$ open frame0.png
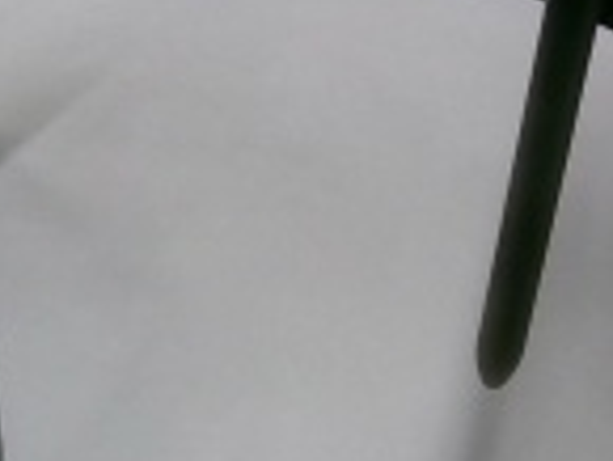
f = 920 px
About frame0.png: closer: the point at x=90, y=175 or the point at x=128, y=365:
point at x=128, y=365
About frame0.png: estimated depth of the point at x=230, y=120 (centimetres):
33
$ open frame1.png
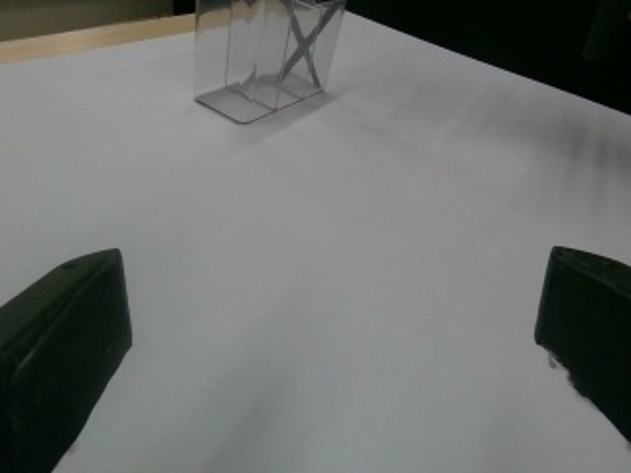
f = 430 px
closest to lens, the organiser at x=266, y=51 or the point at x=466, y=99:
organiser at x=266, y=51
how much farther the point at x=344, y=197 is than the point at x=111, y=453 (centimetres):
15
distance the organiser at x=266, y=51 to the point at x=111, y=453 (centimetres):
28
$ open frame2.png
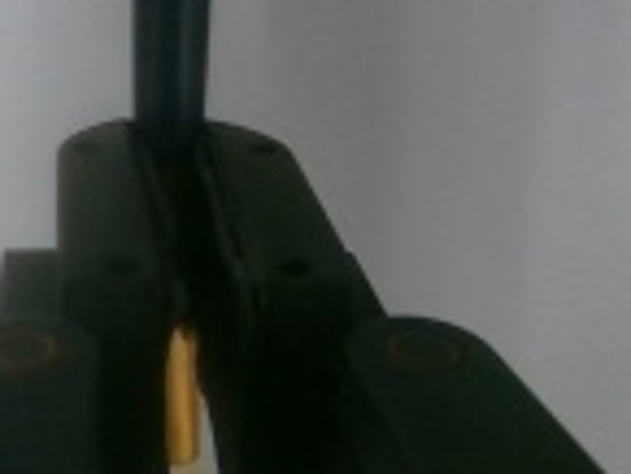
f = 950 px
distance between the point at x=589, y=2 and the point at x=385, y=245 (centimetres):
7
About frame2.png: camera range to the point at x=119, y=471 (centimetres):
8
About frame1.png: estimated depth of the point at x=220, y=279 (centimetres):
22
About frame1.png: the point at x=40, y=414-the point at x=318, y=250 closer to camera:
point at x=40, y=414
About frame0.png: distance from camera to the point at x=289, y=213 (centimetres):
30
